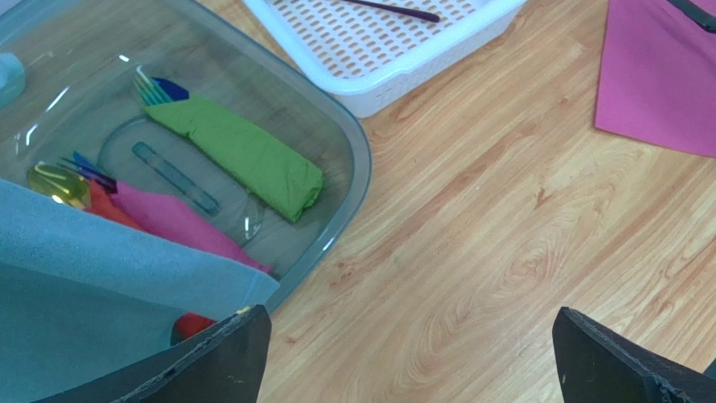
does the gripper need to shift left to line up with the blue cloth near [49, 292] yes
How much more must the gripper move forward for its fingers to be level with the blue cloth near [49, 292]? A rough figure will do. 4 cm
